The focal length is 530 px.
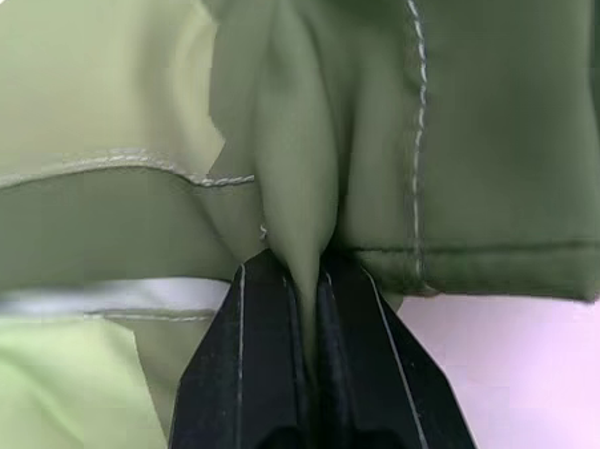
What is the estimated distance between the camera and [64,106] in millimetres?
103

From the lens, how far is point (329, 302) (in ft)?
0.232

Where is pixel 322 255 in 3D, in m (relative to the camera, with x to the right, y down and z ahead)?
(0.003, 0.004, 0.076)

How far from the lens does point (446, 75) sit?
0.258ft

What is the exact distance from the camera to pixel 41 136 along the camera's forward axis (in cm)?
10.3

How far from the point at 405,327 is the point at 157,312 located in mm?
47

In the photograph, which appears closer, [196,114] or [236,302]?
[236,302]

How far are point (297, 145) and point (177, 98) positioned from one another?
0.135 ft

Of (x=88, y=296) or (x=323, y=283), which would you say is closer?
(x=323, y=283)

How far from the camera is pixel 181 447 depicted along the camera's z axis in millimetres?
57

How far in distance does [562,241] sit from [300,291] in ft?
0.111

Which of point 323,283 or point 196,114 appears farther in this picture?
point 196,114

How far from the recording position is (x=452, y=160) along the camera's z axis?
78 mm

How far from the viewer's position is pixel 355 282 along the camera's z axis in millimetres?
72

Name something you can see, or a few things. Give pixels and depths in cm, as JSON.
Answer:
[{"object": "bunched olive hem", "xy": [294, 164], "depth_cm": 7.5}]

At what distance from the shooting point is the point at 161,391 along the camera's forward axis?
0.298 ft

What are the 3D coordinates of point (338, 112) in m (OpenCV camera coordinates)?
(0.006, -0.018, 0.084)
